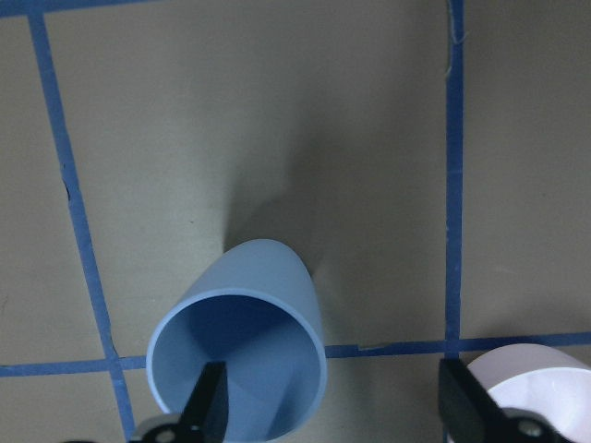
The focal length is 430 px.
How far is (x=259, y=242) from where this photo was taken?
26.7 centimetres

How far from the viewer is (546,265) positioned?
0.274 metres

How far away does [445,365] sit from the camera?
0.469 ft

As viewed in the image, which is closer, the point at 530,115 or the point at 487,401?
the point at 487,401

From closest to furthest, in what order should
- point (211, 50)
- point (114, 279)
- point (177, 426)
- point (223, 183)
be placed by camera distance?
point (177, 426)
point (211, 50)
point (223, 183)
point (114, 279)

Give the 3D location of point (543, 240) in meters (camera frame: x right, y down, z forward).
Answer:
(0.155, 0.011, 0.269)

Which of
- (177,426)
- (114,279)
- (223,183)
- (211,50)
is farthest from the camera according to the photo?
(114,279)

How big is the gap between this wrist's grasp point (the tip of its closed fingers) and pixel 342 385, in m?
0.157

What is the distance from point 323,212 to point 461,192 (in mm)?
85

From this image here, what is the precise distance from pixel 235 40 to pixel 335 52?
0.058 m

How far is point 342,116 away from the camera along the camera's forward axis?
0.829 feet

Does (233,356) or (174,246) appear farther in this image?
(174,246)

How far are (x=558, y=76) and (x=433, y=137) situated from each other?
76mm

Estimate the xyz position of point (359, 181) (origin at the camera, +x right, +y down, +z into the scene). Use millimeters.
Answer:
(38, -26, 263)

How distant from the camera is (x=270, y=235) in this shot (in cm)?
27.5

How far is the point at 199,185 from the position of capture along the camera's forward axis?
0.879ft

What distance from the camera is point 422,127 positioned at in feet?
0.830

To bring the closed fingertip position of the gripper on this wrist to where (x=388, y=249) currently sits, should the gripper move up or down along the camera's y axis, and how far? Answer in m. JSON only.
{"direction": "up", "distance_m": 0.041}

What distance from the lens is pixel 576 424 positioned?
28.9 centimetres

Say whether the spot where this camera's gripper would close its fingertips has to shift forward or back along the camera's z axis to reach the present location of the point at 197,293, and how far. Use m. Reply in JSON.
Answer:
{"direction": "forward", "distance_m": 0.024}

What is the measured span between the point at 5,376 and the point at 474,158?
0.360 m

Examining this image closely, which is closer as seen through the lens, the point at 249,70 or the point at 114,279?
the point at 249,70

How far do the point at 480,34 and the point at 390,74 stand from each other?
0.053 metres

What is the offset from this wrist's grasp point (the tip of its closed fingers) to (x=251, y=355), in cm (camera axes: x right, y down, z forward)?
(-4.0, 2.2, 9.6)

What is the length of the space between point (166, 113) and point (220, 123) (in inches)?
1.28

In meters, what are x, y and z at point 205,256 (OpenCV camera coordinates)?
(-0.061, 0.022, 0.281)

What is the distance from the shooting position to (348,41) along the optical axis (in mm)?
241
